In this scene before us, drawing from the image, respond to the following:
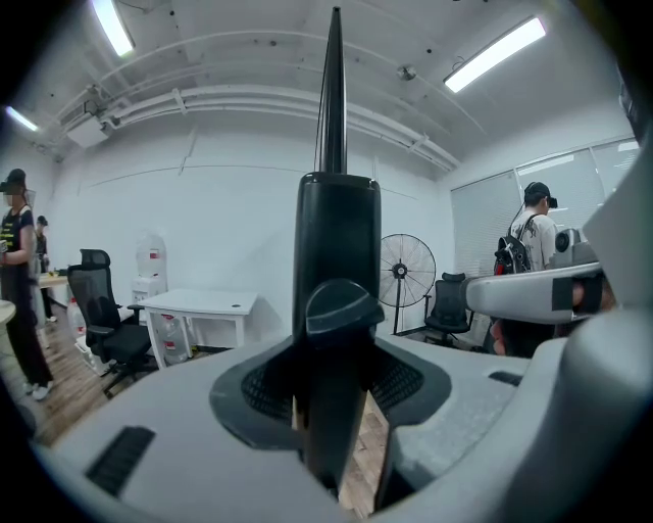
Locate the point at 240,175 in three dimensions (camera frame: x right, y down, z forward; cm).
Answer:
(-104.9, -97.2, 150.5)

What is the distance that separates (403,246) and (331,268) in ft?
5.909

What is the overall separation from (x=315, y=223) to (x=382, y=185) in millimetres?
2374

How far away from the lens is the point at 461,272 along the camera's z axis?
2050 mm

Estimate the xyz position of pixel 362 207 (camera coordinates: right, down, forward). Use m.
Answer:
(0.016, -0.025, 0.074)

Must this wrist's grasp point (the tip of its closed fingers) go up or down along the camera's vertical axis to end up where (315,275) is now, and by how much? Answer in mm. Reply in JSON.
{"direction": "up", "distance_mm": 46}

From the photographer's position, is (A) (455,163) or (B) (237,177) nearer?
(B) (237,177)

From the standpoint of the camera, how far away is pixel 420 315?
2.328m

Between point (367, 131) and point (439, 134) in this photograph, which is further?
point (439, 134)

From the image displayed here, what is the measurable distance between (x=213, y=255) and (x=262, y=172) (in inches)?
43.39

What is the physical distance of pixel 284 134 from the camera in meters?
1.640

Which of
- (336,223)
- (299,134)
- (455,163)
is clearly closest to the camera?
(336,223)

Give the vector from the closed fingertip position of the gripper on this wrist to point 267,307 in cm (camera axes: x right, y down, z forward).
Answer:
(-71.3, 49.3, 149.6)

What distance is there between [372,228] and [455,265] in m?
2.920

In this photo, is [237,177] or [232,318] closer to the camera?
[232,318]

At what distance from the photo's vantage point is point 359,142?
1964 millimetres

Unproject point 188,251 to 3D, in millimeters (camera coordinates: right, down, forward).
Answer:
(-1575, -81, 1343)

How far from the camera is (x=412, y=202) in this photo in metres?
2.235

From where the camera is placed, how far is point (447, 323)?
1.595 m

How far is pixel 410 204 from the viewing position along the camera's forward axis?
7.270 feet

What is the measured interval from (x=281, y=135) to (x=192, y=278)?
2036 millimetres

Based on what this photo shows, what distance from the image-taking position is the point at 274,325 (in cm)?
162.5

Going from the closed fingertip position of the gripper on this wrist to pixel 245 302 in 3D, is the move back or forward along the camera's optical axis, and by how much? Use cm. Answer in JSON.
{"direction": "forward", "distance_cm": 104.0}

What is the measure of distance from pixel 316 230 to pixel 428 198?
9.981 ft

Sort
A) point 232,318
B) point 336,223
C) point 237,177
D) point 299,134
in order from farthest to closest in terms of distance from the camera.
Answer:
1. point 299,134
2. point 237,177
3. point 232,318
4. point 336,223

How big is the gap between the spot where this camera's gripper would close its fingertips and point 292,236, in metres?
1.674

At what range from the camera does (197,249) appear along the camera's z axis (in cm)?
137.8
